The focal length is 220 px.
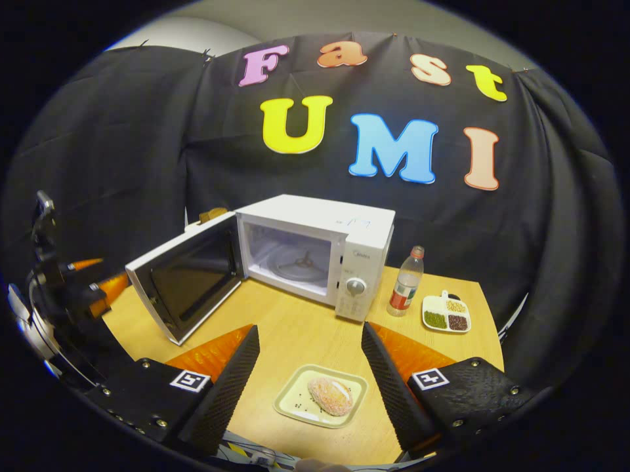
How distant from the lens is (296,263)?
2.114 feet

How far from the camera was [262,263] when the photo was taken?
0.63 m

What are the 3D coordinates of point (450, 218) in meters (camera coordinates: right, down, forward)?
(0.546, -0.082, 0.723)

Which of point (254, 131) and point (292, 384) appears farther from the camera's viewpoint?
point (254, 131)

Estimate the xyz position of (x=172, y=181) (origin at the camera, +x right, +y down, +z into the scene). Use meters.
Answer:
(-0.694, -0.310, 0.830)

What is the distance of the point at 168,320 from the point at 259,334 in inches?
8.32

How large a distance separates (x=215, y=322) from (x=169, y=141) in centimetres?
98.4

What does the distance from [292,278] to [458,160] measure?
0.80 meters

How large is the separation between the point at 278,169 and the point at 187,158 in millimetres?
489

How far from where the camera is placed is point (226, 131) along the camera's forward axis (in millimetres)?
827

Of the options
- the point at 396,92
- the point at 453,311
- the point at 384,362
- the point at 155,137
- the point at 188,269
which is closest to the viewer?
the point at 384,362

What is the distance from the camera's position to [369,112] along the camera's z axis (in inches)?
27.34

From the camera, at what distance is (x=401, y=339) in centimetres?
11.3

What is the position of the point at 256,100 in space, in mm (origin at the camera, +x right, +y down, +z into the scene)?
(-273, -738, 785)

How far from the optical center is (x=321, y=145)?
0.80 metres

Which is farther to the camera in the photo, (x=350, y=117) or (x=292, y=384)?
(x=350, y=117)

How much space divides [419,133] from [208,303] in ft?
3.16

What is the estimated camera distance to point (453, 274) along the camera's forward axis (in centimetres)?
76.9

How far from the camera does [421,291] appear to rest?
599mm

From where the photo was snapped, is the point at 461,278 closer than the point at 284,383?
No

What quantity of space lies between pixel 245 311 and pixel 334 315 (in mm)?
232

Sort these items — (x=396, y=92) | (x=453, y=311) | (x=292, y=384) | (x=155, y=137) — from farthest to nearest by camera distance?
(x=155, y=137) > (x=396, y=92) > (x=453, y=311) > (x=292, y=384)

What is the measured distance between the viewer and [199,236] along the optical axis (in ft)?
1.38
